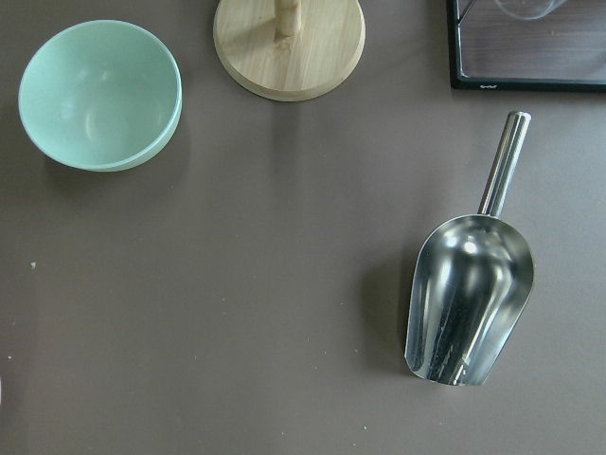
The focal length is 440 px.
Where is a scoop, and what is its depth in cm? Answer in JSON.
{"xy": [470, 302], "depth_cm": 37.3}
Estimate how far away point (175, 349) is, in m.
0.383
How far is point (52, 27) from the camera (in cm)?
43.7
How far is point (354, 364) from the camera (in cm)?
38.3
